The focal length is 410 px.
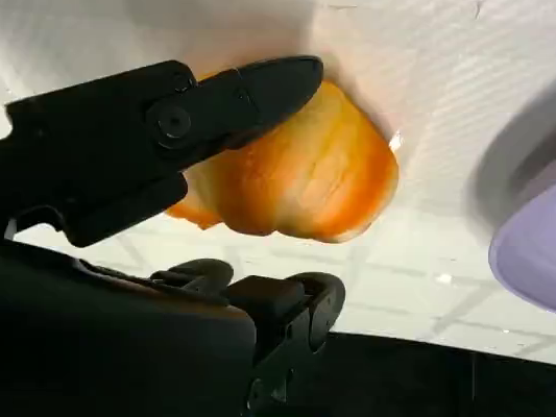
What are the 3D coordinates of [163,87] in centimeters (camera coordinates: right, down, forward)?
(-2.3, -2.4, 8.1)

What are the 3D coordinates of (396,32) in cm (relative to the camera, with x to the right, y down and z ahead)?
(3.7, -5.5, 12.9)

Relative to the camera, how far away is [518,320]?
324 millimetres

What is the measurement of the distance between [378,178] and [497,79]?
0.050 metres

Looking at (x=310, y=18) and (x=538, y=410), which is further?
(x=538, y=410)

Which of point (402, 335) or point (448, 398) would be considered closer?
point (402, 335)

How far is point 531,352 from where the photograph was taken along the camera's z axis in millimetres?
388

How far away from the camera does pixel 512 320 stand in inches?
12.85

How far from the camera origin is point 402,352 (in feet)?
2.293

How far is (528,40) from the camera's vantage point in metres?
0.124

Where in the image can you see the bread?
[293,182]

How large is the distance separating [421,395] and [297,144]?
0.670 meters

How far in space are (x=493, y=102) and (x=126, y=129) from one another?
12.7 cm

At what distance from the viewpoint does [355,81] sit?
0.483ft

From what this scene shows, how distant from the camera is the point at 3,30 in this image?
14.8 cm

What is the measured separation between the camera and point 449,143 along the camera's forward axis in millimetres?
167

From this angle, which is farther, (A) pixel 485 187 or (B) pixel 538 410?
(B) pixel 538 410

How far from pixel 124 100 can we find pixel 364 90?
0.098 metres
